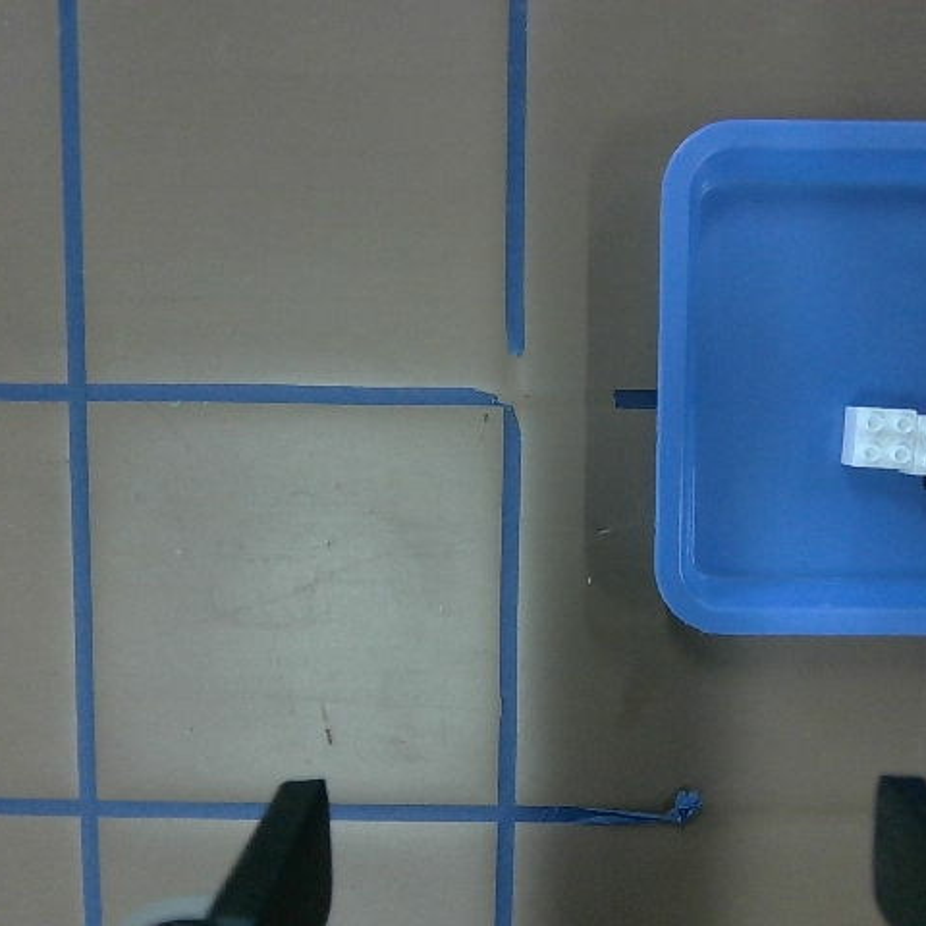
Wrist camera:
Along the approach axis only, how far from the fingertips to the tray at (689, 386), in cm? No need to be exact.
=> 34 cm along the approach axis.
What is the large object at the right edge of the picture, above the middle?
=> a blue tray
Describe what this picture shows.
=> Seen from above, a surface marked with a grid of blue tape has a blue tray holding white studded bricks on its right side, with dark gripper fingers at the bottom edge.
Relative to where the hand is now, is the tray at (689, 386) left or right?
=> The answer is right.
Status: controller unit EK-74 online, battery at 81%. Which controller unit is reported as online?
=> EK-74
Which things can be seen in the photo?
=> blue tray, white toy bricks, blue tape, dark gripper fingers
